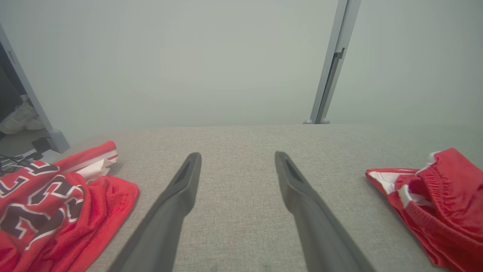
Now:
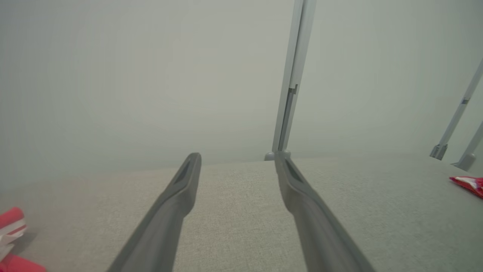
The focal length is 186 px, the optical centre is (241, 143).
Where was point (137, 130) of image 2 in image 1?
[186, 92]
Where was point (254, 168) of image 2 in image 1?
[296, 127]
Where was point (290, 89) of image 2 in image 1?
[336, 53]
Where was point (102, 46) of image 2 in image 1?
[156, 11]
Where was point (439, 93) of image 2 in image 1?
out of view
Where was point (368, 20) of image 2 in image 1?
out of view
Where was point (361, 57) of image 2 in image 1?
[421, 16]
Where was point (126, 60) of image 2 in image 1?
[177, 24]
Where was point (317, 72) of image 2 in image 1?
[368, 33]
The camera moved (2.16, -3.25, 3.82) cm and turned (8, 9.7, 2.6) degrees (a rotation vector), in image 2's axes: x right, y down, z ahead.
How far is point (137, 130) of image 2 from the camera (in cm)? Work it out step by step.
Same point in image 1: (186, 92)
Lens distortion: small
With the camera's turn undone = (186, 92) rotated by (-8, -9.7, -2.6) degrees = (150, 120)
Shift in x = 150 - 137 = 13 px
Pixels from centre = 150 - 241 = -91 px
Depth = (focal length × move right - pixels from centre × move ahead) / shift = (186 × 2.16 - (-91) × 3.82) / 13 = (401.76 - (-347.62)) / 13 = 749.38 / 13 = 57.6 cm
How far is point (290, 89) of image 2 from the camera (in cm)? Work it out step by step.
Same point in image 1: (336, 53)
Lens distortion: small
With the camera's turn undone = (336, 53) rotated by (-8, -9.7, -2.6) degrees = (292, 85)
Shift in y = 85 - 89 = -4 px, too small to triangulate
Depth ≈ 66.8 cm
